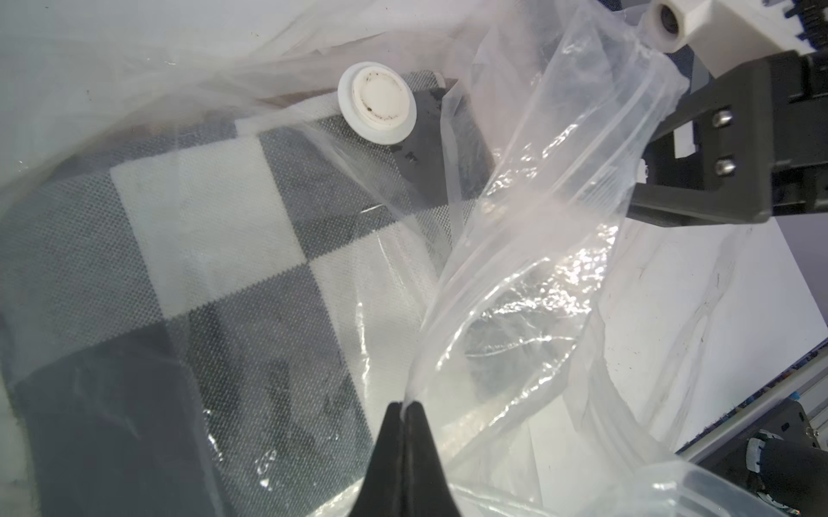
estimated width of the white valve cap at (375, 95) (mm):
57
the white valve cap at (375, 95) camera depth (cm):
19
